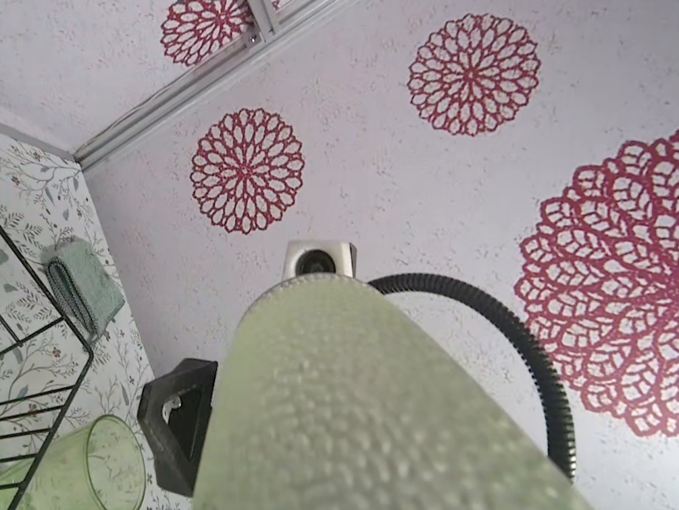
[request] please estimate depth for the spot at pixel column 423, row 128
In inches, please. A rough figure will do. Just the number.
[reply] 31
[request] What's the straight distance from the spot at pixel column 568, row 19 over to the spot at pixel column 91, row 404? In inches, please. A rough figure will do. Just the number.
[reply] 32
[request] Let me know the depth of the spot at pixel column 600, row 224. In inches, please. A rough figure will do. Just the number.
[reply] 30
